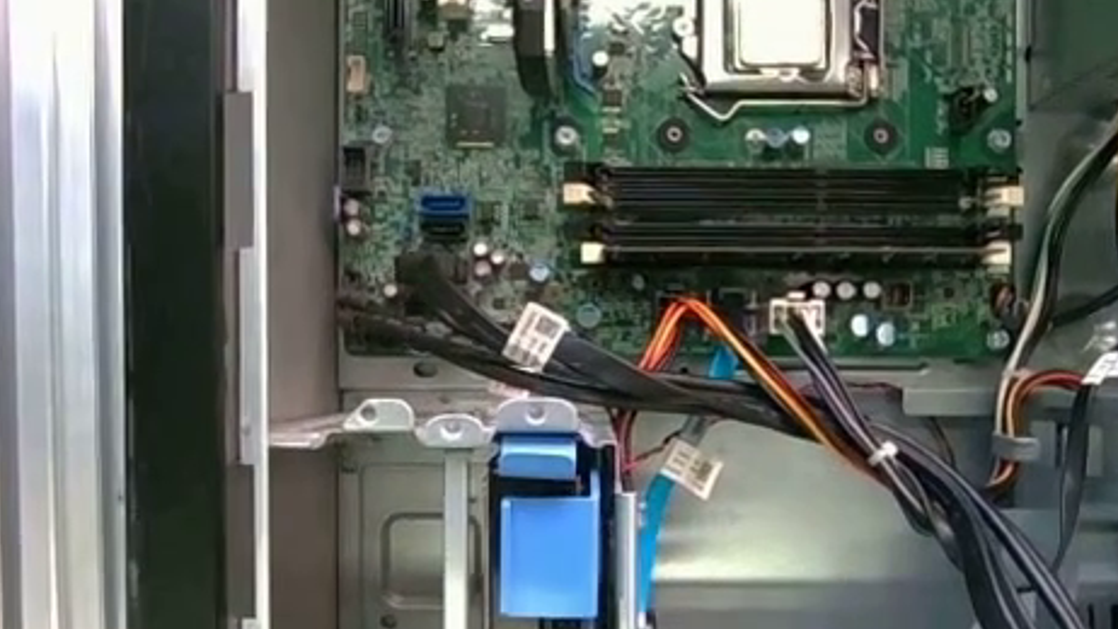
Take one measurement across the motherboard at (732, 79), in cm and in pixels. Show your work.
Physical size: about 24.3 cm
Opposite edges: (344, 79), (1015, 79)
Size in the image = 1015 - 344 = 671 px
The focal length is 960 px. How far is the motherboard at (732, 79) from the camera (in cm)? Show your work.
Distance from the camera = focal length * physical size / size in the image = 960 * 24.3 / 671 = 34.8 cm
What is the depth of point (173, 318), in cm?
18.8
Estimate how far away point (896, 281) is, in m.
0.34
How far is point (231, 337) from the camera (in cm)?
19.3
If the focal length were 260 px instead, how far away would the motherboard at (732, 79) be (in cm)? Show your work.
Distance from the camera = focal length * physical size / size in the image = 260 * 24.3 / 671 = 9.4 cm
